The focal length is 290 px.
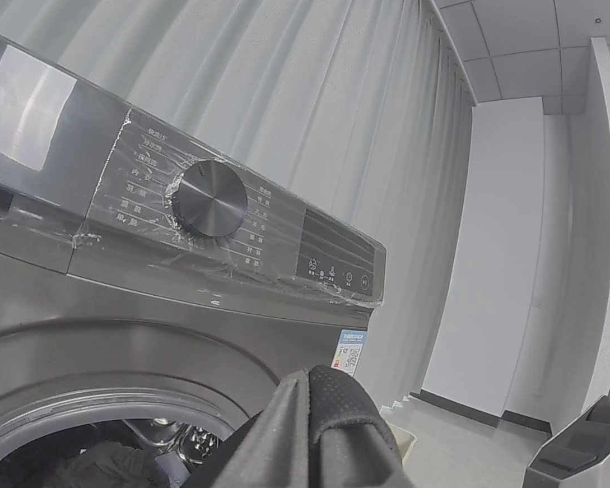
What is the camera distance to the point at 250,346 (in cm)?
26.6

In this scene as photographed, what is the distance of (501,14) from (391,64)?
116.5cm

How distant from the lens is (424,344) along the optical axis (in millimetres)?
2117

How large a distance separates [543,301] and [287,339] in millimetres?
2576

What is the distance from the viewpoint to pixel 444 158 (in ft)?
6.47

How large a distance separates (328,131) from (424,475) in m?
1.58

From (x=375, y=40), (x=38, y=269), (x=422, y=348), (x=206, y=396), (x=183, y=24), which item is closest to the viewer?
(x=38, y=269)

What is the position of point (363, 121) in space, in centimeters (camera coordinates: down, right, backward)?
(-54.2, 26.3, -121.4)

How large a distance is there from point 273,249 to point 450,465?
167.0 centimetres

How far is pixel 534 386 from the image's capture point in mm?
1828

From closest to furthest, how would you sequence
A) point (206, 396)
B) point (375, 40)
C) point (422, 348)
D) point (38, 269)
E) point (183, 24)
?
point (38, 269) → point (206, 396) → point (183, 24) → point (375, 40) → point (422, 348)

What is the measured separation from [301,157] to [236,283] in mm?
814

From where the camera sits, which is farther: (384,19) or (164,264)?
(384,19)

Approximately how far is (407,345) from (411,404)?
0.65 m

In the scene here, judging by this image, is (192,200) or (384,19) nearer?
(192,200)

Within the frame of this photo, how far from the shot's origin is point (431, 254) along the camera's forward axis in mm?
1937

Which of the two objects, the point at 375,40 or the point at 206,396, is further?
the point at 375,40

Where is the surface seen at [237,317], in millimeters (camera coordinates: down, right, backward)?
(66, -59, -250)

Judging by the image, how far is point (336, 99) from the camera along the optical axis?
107.3 centimetres

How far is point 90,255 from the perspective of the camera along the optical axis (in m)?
0.16

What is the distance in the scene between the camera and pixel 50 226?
0.466ft

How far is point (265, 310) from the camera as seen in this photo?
269 mm

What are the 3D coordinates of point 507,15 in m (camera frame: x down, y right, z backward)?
(-1.594, 1.448, -1.426)
